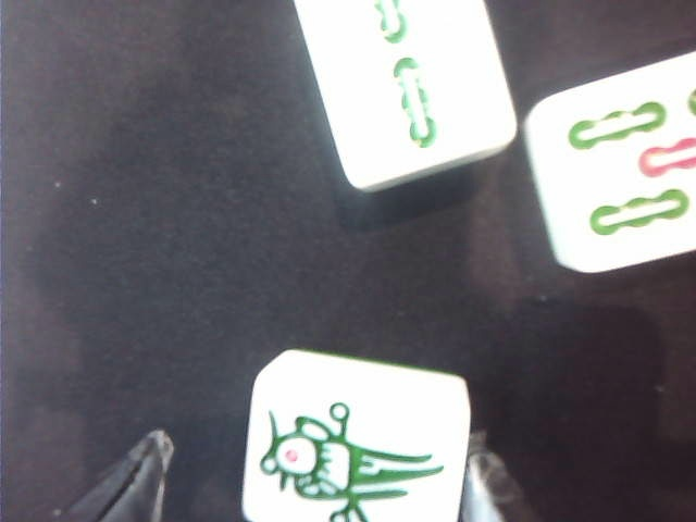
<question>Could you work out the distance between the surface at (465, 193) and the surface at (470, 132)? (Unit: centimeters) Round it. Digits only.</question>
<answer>2</answer>
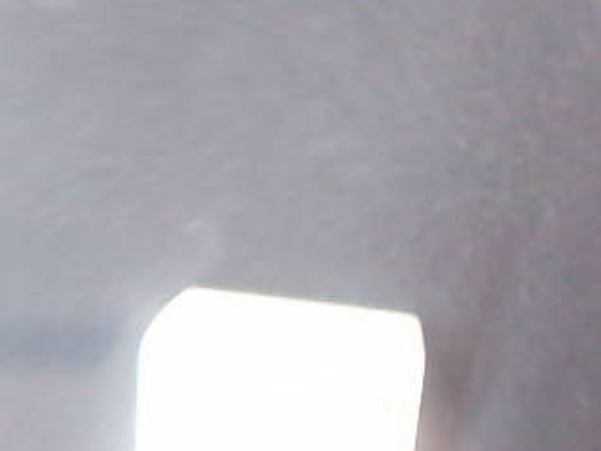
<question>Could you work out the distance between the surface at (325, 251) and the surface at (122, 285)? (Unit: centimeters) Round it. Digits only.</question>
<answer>4</answer>
